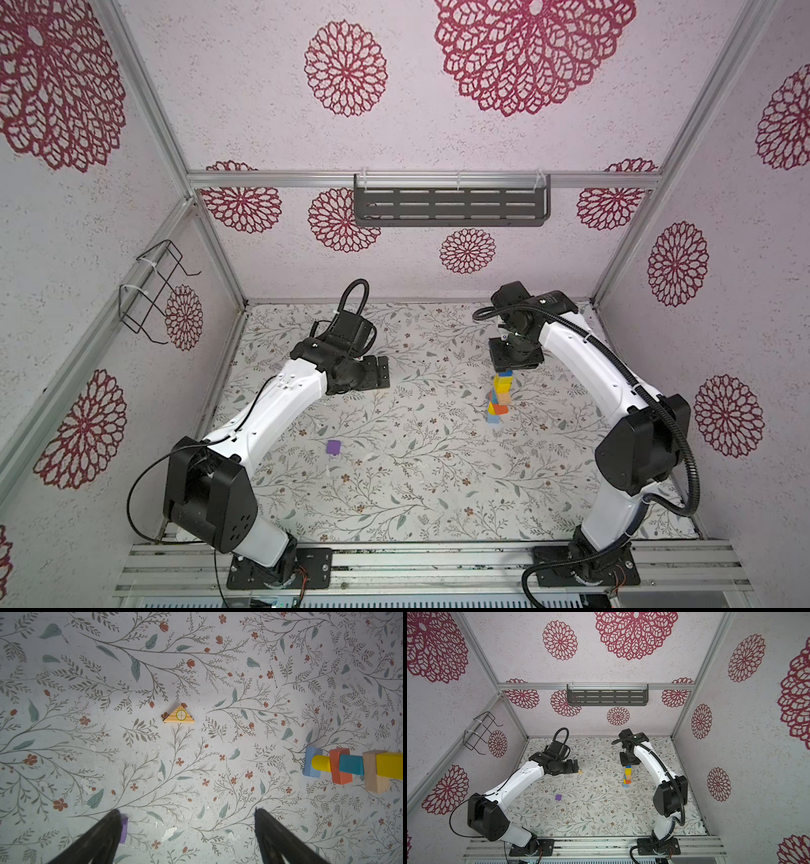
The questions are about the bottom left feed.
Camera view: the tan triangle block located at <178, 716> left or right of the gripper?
Left.

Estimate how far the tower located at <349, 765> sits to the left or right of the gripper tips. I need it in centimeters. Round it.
Right: 28 centimeters.

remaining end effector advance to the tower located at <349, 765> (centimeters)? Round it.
13 centimeters.

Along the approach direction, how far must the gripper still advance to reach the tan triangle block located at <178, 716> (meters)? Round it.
0.17 meters.

